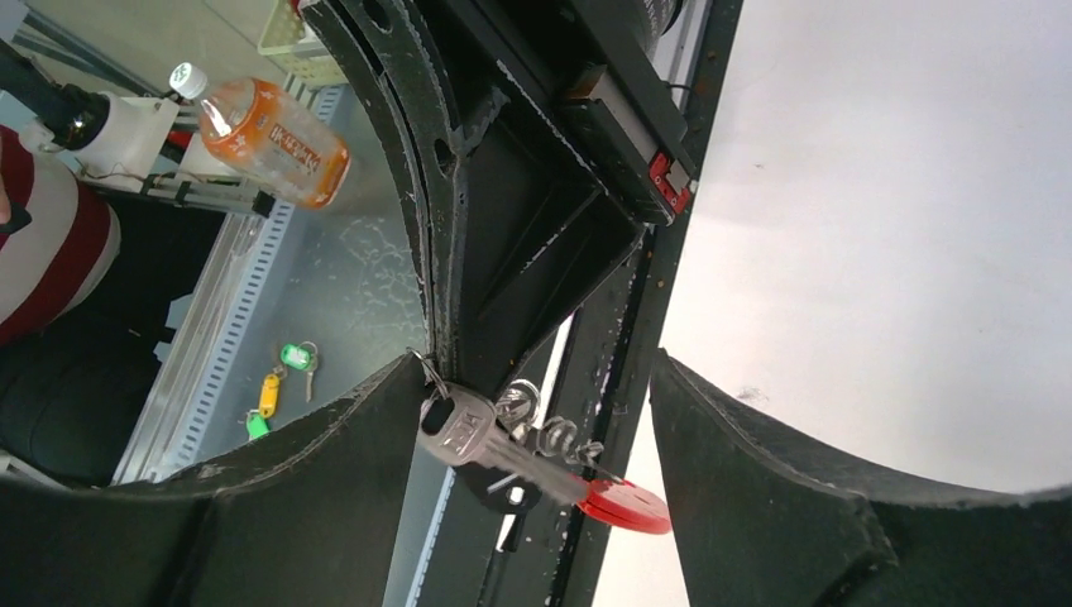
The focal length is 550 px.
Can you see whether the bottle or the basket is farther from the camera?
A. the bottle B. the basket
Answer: B
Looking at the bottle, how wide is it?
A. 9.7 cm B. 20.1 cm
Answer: A
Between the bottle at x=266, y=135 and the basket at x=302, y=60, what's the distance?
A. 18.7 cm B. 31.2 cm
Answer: A
